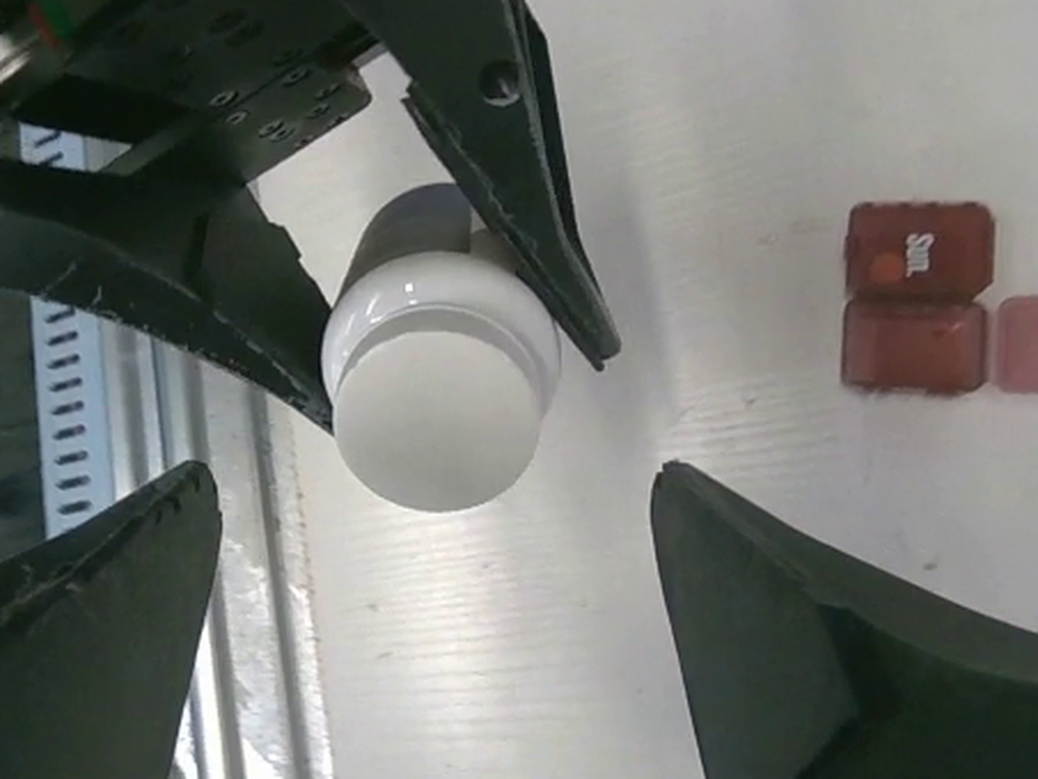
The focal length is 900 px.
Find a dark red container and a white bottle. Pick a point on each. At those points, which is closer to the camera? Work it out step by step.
Dark red container: at (903, 347), depth ~ 26.6 cm
White bottle: at (438, 358), depth ~ 16.0 cm
Depths: 16.0 < 26.6
Answer: white bottle
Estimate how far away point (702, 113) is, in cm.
31.5
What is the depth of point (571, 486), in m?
0.314
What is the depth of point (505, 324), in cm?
17.2
